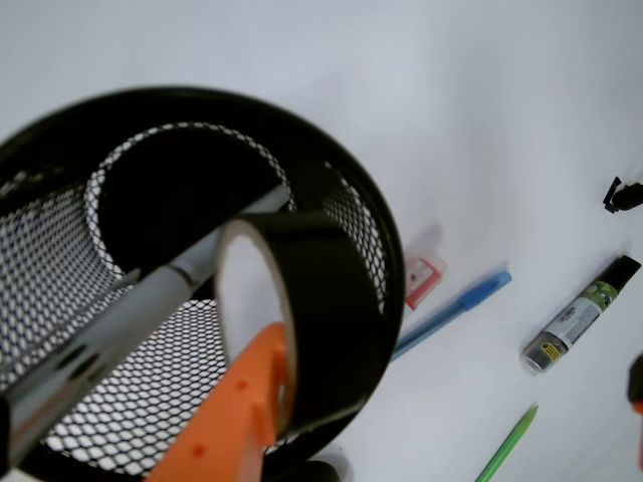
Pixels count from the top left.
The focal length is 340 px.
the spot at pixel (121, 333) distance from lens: 7.5 cm
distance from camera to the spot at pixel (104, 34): 12.6 cm
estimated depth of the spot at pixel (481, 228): 22.8 cm
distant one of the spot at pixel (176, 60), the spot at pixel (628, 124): the spot at pixel (628, 124)
